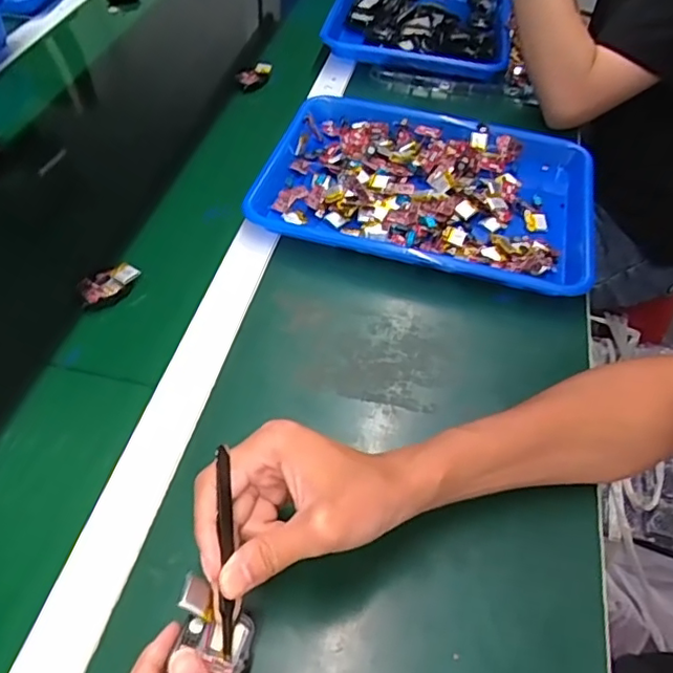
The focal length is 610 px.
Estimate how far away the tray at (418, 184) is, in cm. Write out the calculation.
Endpoints: (252, 183), (594, 260)
True size: about 37.4 cm
Size in the image = sqrt((594 - 252)^2 + (260 - 183)^2) = 351 px
Distance from the camera = focal length * true size / size in the image = 610 * 37.4 / 351 = 65.0 cm
